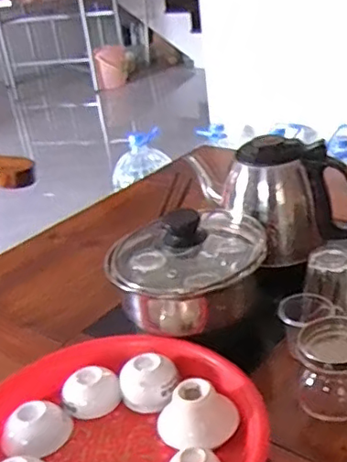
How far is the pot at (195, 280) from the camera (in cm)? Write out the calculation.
Edges: (104, 264), (262, 264)
Physical size ≈ 16.9 cm
Size in pixels = 262 - 104 = 158 px
Focal length ≈ 590 px
Distance from the camera = focal length * physical size / size in pixels = 590 * 16.9 / 158 = 63.1 cm
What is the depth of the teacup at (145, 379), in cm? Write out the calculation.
Edges: (148, 352), (148, 414)
Physical size ≈ 5.7 cm
Size in pixels = 414 - 352 = 62 px
Distance from the camera = focal length * physical size / size in pixels = 590 * 5.7 / 62 = 54.2 cm
